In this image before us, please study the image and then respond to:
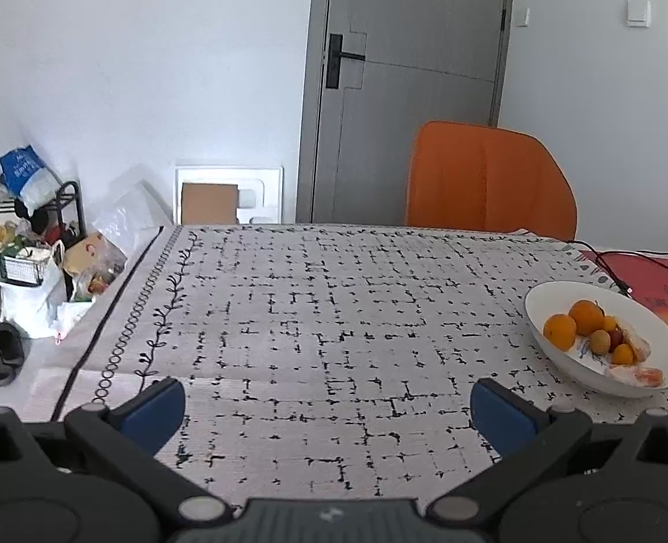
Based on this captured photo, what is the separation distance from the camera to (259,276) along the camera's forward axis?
1.651 feet

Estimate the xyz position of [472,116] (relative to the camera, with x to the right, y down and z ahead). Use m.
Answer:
(0.628, -0.704, 1.811)

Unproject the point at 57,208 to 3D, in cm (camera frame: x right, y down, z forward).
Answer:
(-113.8, -26.5, 151.7)

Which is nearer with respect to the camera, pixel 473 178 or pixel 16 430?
pixel 16 430

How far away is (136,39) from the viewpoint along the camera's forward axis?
147.2 centimetres

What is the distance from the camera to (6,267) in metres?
1.37

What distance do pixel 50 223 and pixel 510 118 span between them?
2.08 m

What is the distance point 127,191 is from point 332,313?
1.65 metres

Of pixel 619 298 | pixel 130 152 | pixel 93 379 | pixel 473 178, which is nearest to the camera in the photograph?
pixel 93 379

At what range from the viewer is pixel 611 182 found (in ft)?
3.72

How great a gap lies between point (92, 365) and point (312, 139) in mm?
1579

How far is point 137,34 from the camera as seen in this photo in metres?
1.46

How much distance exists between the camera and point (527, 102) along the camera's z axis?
1572mm

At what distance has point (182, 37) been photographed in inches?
59.27

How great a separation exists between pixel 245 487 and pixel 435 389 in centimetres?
18.0

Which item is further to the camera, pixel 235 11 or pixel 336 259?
pixel 235 11

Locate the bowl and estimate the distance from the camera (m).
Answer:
[661,333], 0.397 m

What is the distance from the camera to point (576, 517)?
51 mm
